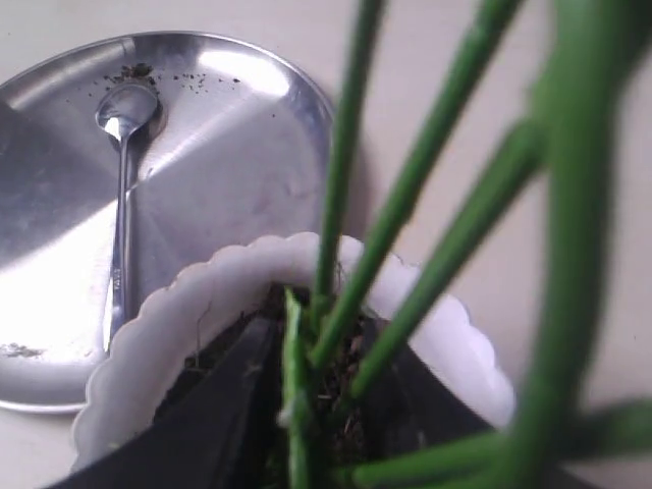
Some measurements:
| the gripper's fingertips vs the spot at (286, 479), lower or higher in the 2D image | higher |
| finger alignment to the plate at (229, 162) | left by 5 cm, then up by 1 cm |
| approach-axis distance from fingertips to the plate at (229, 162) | 16 cm |
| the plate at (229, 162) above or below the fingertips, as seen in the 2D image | above |
